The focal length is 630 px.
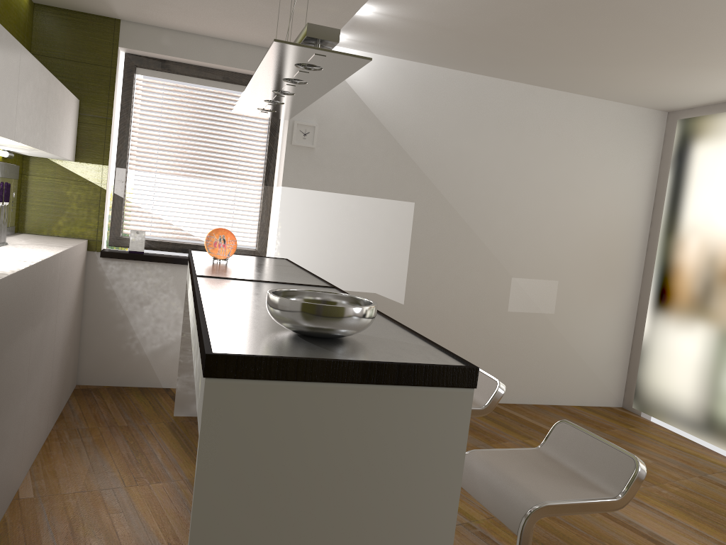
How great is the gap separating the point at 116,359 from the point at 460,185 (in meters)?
3.04

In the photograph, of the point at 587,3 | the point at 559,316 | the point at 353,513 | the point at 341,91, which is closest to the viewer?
the point at 353,513

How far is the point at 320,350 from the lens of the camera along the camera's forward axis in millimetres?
1553

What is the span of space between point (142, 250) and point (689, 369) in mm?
4465

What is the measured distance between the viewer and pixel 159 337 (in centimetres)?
480

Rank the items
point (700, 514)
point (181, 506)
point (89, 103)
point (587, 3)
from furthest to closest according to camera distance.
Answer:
point (89, 103) → point (700, 514) → point (587, 3) → point (181, 506)

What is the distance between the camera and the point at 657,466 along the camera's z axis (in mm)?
4391

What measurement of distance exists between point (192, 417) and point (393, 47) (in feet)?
9.90

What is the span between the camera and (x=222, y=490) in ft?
4.64

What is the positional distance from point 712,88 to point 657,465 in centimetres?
282

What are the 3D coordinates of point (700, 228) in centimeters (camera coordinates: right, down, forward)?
(280, -37, 520)

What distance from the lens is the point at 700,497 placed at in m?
3.92

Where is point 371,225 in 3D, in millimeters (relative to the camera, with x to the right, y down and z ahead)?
(65, -378, 5044)

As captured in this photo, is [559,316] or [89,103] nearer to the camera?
[89,103]

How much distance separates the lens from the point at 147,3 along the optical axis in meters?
4.01

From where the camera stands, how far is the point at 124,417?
411 centimetres

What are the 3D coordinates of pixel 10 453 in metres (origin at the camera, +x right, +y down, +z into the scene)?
(-1.55, 0.80, 2.76)

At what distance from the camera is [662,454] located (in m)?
4.67

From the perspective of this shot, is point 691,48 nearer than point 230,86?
Yes

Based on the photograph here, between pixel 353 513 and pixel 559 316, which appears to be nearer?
pixel 353 513

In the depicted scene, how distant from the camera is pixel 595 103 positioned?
5.49 meters

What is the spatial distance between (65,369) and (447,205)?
310 centimetres

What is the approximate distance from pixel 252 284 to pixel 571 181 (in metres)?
3.70
